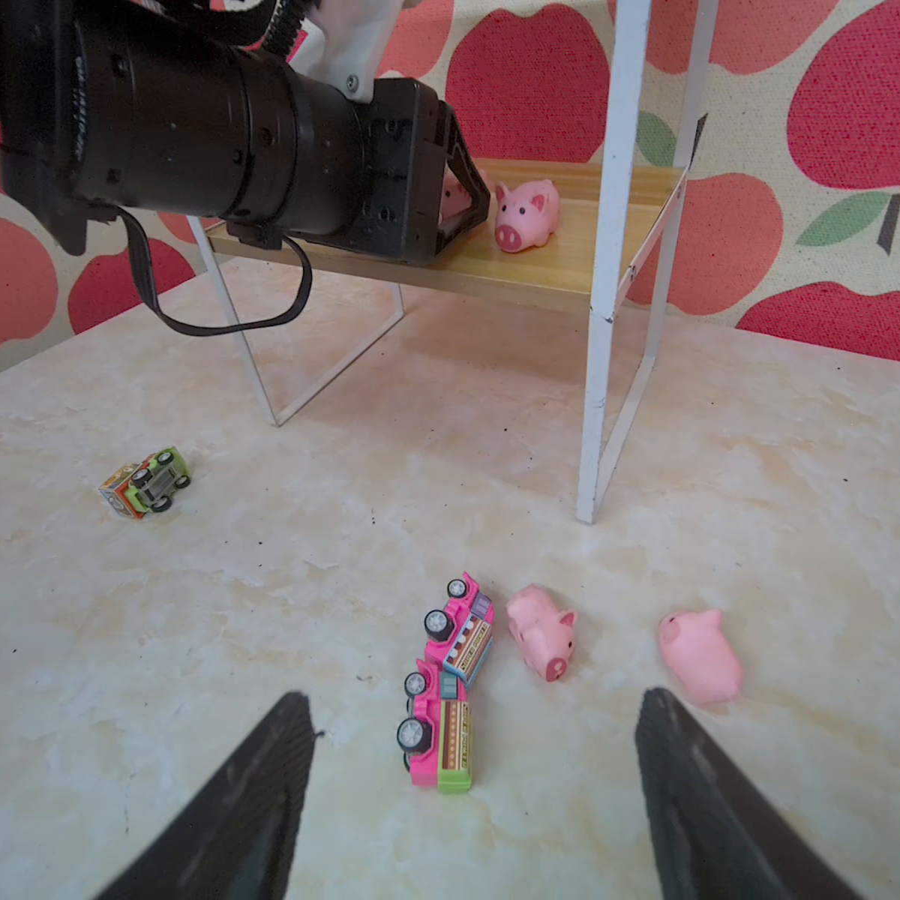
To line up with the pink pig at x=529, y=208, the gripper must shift right.
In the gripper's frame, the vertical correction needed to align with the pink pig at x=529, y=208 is 7 centimeters up.
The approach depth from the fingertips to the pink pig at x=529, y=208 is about 23 centimeters.
